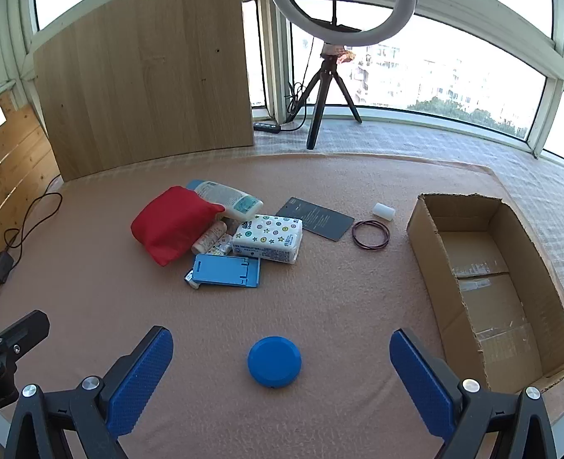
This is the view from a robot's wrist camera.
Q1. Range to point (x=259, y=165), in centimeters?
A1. Roughly 44.7 centimeters.

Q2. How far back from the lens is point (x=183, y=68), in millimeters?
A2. Roughly 400 millimeters.

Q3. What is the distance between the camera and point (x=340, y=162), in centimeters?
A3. Roughly 44.4 centimeters.

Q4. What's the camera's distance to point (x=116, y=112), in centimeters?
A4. Roughly 43.6 centimeters.

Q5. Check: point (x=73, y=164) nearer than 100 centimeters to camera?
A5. Yes.

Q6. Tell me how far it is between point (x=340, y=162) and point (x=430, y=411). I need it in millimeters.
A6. Roughly 429 millimeters.

